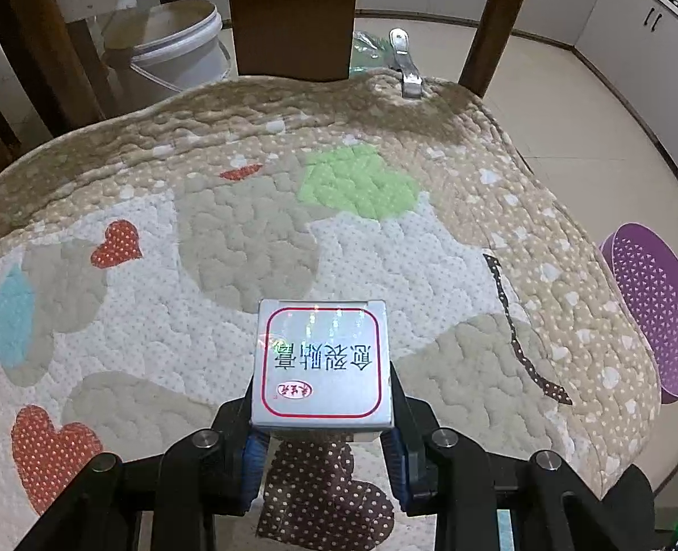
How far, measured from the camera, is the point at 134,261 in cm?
21.4

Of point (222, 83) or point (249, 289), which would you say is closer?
point (249, 289)

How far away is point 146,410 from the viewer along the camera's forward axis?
17.1 centimetres

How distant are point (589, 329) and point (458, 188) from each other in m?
0.15

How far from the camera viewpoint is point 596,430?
0.591ft

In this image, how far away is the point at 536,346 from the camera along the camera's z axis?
210 millimetres

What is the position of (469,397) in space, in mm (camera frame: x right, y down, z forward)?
(80, 74, 193)

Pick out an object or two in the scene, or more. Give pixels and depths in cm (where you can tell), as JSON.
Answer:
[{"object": "white bucket", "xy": [175, 46], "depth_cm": 55.7}, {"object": "purple perforated waste basket", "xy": [660, 313]}, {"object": "small silver box", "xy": [322, 367], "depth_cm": 8.5}, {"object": "quilted chair cushion", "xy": [158, 256], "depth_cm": 21.8}]

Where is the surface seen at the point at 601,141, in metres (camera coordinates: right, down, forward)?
(1.125, -0.572, 1.098)

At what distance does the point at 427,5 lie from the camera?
123.7 centimetres

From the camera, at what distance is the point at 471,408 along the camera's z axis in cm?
19.0

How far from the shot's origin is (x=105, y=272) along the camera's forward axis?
20.6cm

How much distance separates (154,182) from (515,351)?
29.8cm

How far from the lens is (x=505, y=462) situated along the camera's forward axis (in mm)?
67

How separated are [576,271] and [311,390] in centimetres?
25.3

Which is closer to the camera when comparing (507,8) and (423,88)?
(507,8)

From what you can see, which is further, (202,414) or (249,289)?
(249,289)

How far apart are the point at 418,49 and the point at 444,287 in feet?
4.36
